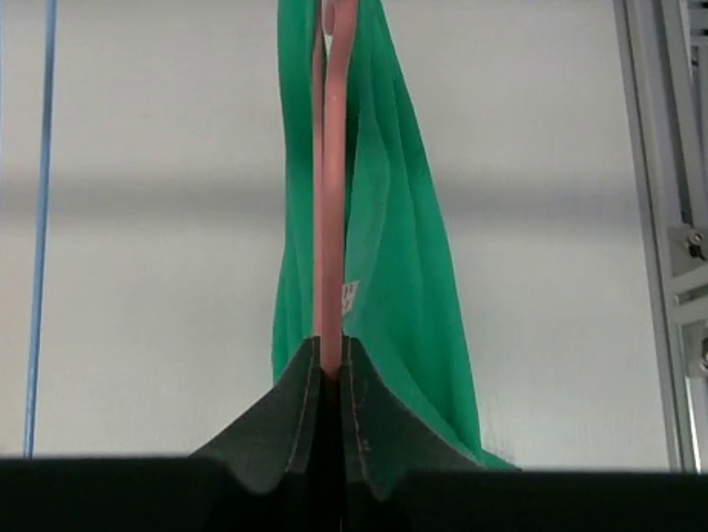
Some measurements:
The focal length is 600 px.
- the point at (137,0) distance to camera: 62 centimeters
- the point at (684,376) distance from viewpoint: 47 centimeters
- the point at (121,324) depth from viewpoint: 53 centimeters
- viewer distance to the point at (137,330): 53 centimeters
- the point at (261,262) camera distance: 54 centimeters
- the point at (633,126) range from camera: 55 centimeters
